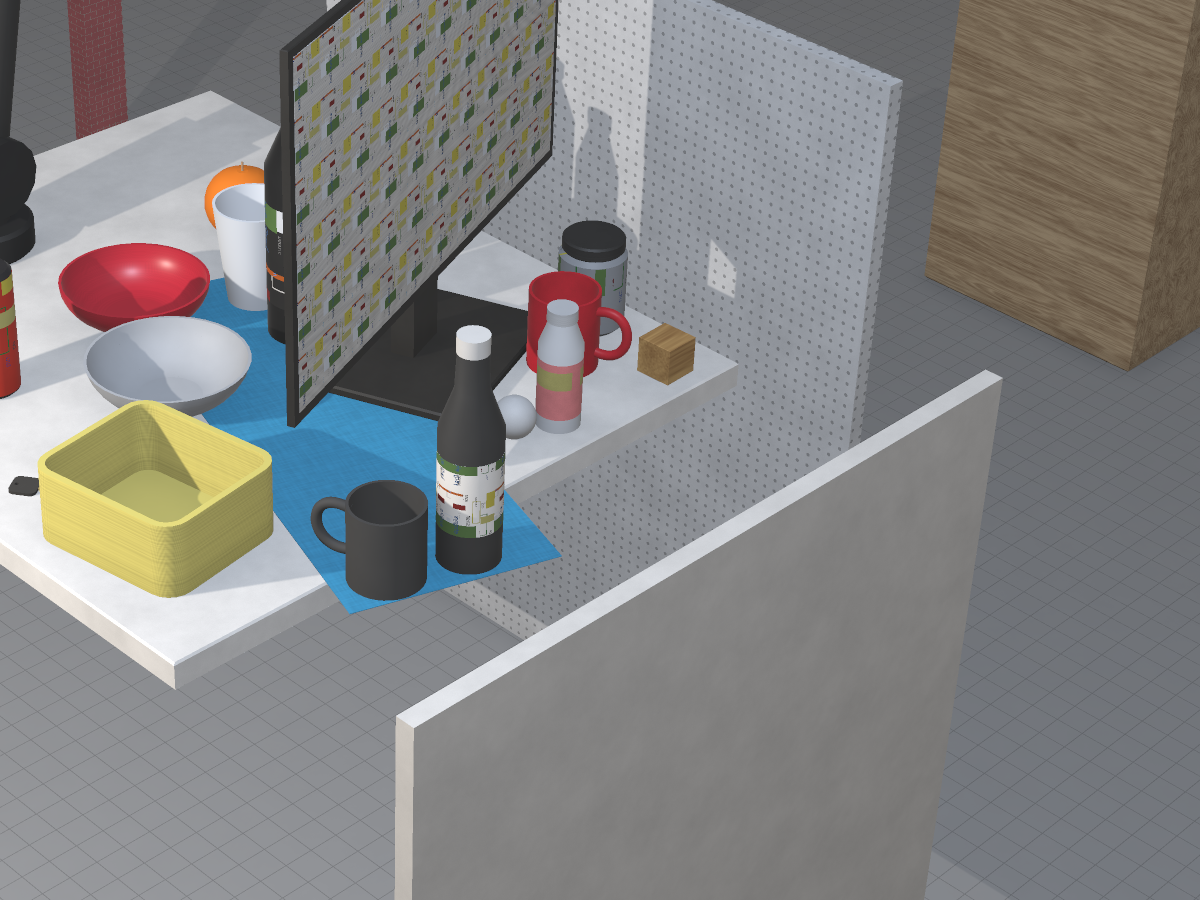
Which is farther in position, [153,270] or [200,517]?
[153,270]

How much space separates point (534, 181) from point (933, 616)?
2.697 ft

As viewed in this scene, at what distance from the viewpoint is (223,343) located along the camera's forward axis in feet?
8.67

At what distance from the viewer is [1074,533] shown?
3.75 m

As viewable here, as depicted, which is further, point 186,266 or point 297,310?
point 186,266

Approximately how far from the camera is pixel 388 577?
2.34 metres

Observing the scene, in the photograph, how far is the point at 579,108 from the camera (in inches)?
119.38

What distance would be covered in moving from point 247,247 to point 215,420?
21.5 centimetres

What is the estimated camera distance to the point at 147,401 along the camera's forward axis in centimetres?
247.0

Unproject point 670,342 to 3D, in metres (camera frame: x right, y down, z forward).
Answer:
(0.070, -0.106, 2.670)

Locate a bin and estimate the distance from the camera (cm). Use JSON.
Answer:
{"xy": [161, 486], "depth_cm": 248.4}

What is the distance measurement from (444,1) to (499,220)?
0.72 metres

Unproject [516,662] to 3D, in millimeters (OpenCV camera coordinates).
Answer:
(-65, 166, 2102)

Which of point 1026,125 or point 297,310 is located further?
point 1026,125

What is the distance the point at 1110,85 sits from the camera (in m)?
3.94

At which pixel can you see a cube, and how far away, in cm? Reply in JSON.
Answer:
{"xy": [666, 354], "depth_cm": 266.0}

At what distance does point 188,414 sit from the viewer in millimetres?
2551

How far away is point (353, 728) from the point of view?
130.95 inches

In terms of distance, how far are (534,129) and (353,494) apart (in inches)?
24.02
